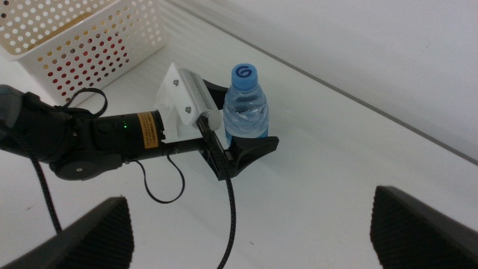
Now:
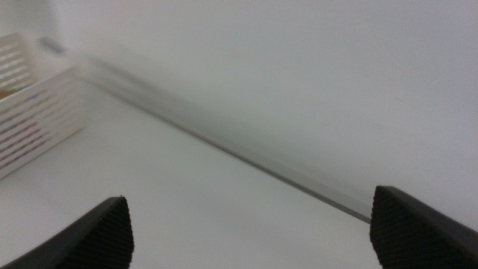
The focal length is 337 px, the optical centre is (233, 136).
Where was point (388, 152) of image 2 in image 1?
out of view
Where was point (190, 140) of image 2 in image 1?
[268, 63]
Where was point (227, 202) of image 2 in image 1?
[307, 128]
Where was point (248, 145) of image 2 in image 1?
[330, 69]
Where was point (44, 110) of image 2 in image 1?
[127, 29]
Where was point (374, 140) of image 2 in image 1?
out of view
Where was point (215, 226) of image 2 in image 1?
[295, 150]
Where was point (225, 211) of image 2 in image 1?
[305, 137]
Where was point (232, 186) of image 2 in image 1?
[313, 112]
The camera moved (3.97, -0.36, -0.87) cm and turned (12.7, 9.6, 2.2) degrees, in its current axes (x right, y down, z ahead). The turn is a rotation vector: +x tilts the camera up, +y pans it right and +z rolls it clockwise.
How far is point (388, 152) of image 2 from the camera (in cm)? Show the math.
Same point in image 1: out of view, so can't triangulate
Depth ≈ 50.1 cm
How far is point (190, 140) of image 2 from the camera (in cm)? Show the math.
Same point in image 1: (268, 63)
Lens distortion: small
Corrected for the turn = (268, 63) rotated by (-12.7, -9.6, -2.2) degrees = (210, 139)
Shift in x = 210 - 190 = 20 px
Pixels from centre = 210 - 233 = -23 px
Depth = (focal length · move right - pixels from centre · move ahead) / shift = (337 · 3.97 - (-23) · (-0.87)) / 20 = (1337.89 - 20.01) / 20 = 1317.88 / 20 = 65.9 cm
